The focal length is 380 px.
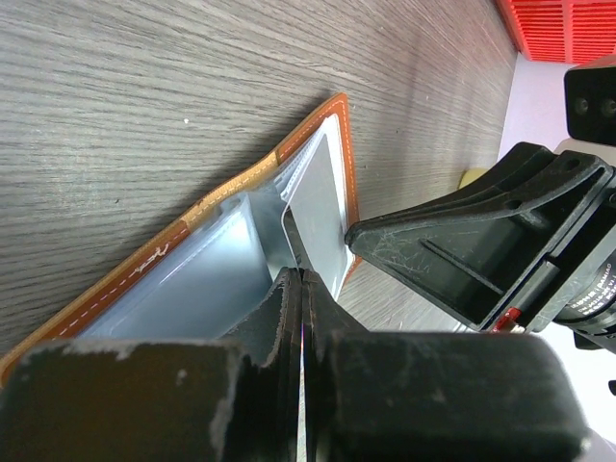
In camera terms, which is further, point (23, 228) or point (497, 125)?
point (497, 125)

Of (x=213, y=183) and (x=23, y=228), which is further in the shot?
(x=213, y=183)

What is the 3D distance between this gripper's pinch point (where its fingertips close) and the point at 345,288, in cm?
8.6

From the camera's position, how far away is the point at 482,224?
7.39 inches

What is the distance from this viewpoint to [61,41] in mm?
84

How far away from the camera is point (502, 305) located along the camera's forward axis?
0.622ft

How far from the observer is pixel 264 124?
143 mm

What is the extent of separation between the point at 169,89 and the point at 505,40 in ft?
1.646

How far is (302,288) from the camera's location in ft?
0.392

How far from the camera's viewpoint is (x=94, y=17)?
0.089m

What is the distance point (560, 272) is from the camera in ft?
0.605

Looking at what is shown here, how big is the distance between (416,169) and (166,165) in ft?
0.723

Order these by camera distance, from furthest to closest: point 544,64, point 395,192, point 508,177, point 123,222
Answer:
point 544,64, point 395,192, point 508,177, point 123,222

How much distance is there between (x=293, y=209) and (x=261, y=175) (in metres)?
0.018

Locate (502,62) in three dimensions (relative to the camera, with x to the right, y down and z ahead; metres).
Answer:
(0.248, -0.219, 0.478)

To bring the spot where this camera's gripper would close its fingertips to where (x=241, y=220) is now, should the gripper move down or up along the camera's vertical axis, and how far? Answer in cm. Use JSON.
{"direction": "up", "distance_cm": 2.2}

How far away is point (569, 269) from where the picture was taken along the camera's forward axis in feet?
0.594

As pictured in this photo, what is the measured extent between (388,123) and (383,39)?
1.88 inches

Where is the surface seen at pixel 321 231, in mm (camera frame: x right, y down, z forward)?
(6, -1, 170)

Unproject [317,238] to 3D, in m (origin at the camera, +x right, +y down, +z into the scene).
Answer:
(0.004, 0.002, 0.166)

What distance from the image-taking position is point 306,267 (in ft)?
0.518

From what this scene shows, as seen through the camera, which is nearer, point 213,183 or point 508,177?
point 213,183

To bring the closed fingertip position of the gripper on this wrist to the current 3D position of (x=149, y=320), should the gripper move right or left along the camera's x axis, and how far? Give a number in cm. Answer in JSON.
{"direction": "left", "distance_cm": 4.2}

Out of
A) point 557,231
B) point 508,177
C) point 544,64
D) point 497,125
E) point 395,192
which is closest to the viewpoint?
point 557,231

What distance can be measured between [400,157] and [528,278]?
0.116 m

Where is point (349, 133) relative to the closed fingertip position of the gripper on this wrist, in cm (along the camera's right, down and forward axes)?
(2.4, -6.8, 3.8)

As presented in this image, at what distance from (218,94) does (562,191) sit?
0.155 metres
